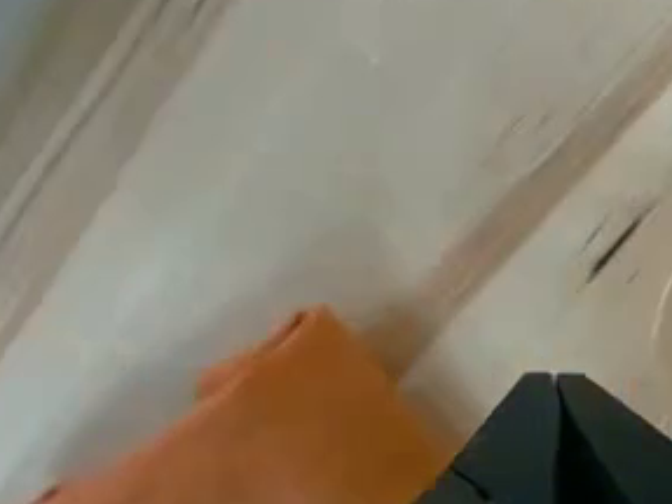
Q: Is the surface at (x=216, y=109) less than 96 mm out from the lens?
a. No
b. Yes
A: a
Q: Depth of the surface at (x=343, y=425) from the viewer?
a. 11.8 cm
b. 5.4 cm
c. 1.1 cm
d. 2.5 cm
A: a
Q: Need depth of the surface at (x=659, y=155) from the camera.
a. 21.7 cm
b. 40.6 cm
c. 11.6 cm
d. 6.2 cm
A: c
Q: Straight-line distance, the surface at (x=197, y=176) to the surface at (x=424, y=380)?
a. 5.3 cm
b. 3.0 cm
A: a
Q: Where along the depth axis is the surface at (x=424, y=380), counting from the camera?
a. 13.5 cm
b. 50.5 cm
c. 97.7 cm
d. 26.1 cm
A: a
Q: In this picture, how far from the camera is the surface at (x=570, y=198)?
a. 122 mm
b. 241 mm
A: a
